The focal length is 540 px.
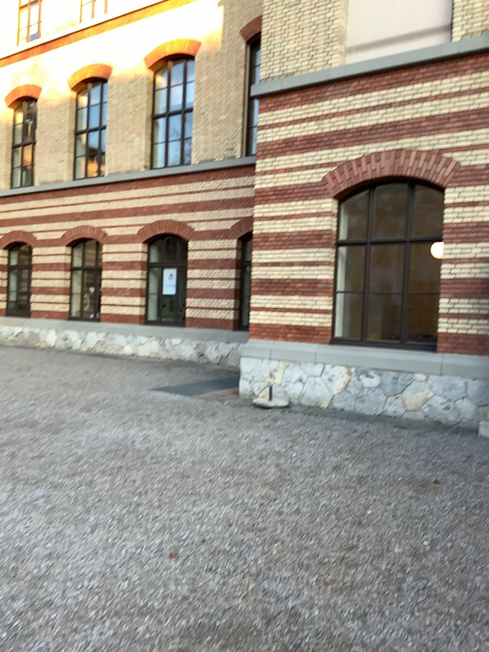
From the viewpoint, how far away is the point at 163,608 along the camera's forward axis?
111 inches

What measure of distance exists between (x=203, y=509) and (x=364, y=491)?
1.34m

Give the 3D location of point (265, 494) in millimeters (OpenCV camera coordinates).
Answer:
(172, 1414, 4363)

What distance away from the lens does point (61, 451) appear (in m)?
4.89

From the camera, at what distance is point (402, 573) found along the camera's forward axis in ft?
10.6

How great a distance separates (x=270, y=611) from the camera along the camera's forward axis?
2.84 m

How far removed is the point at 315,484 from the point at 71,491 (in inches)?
78.0

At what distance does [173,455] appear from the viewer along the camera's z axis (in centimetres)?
497

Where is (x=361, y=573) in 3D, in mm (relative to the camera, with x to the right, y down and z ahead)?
(707, 1521, 3236)

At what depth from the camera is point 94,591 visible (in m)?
2.98

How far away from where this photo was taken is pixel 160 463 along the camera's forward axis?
15.8 feet

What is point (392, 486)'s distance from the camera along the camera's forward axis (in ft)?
14.8

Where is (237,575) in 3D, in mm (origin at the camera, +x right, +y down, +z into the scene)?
(-39, 1506, 3172)

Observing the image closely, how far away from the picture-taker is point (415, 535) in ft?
12.3
